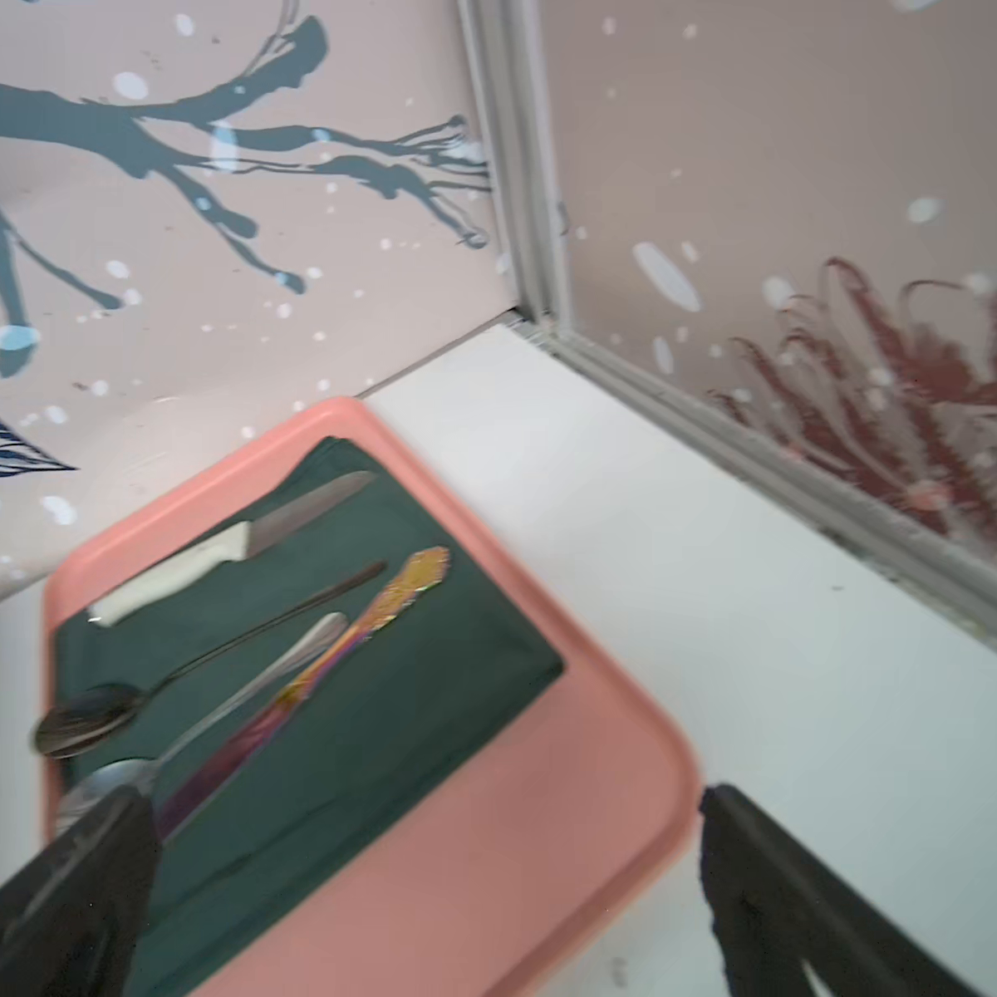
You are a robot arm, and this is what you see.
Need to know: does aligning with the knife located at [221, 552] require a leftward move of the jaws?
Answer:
yes
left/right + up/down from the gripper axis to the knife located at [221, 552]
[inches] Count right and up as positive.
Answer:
-5.4, -4.7
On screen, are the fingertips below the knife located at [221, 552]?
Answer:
yes
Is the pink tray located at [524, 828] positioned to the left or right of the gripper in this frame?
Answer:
right
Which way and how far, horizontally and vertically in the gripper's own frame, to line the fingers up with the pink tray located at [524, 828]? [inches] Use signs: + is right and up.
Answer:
1.7, -5.2
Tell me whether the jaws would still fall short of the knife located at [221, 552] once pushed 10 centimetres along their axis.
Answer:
yes
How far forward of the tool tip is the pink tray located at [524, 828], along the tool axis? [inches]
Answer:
3.4
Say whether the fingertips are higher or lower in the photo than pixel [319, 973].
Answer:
higher
